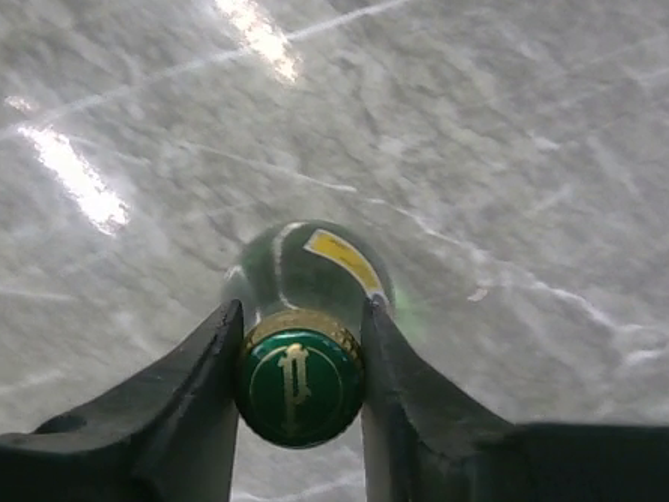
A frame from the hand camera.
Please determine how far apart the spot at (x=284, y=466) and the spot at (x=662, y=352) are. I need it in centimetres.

20.7

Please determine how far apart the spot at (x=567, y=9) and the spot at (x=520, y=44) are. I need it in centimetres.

2.9

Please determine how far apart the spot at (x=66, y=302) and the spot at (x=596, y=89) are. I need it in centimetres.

29.4

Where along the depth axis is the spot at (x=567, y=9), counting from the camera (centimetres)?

29.9

